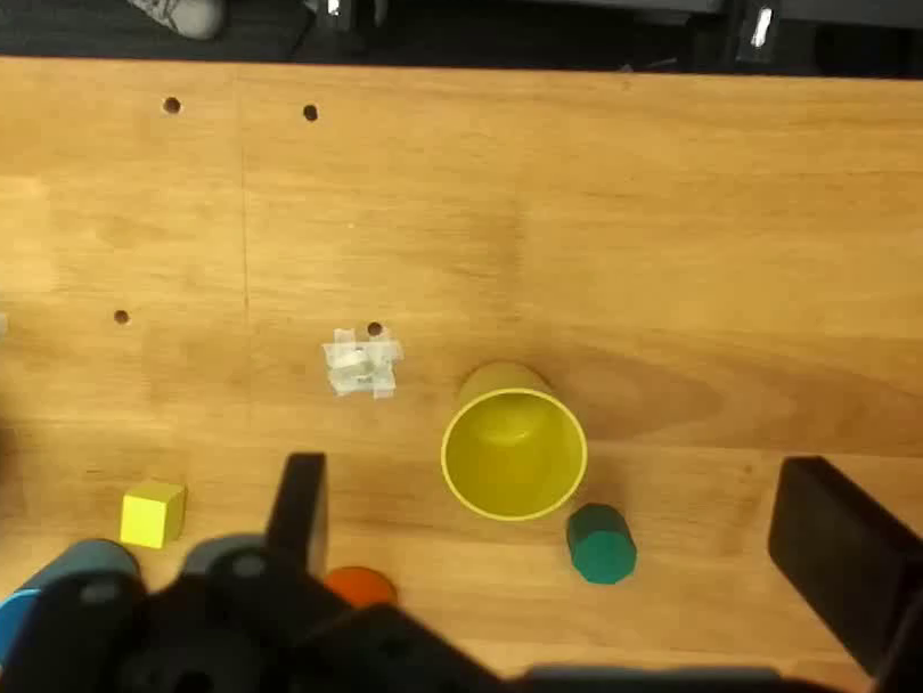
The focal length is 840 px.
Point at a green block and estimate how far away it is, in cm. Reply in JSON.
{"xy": [602, 543], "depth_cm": 51.2}
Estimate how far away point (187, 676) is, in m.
0.11
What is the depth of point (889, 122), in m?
0.46
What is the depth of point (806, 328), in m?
0.50
